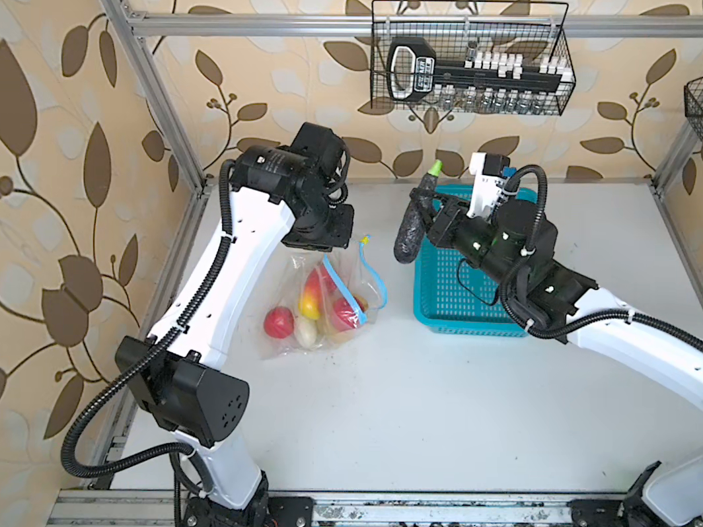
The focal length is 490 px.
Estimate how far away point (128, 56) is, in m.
0.970
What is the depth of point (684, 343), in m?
0.484
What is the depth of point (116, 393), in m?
0.409
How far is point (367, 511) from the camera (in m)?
0.769
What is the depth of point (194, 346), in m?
0.445
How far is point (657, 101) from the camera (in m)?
1.081
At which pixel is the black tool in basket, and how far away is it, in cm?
(411, 63), 83.6 cm
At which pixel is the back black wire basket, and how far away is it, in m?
(452, 55), 0.873 m
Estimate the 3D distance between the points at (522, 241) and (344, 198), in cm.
25.9
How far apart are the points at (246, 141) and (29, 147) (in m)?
0.494
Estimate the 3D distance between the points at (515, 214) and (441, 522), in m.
0.514
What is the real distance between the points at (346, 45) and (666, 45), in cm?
64.5
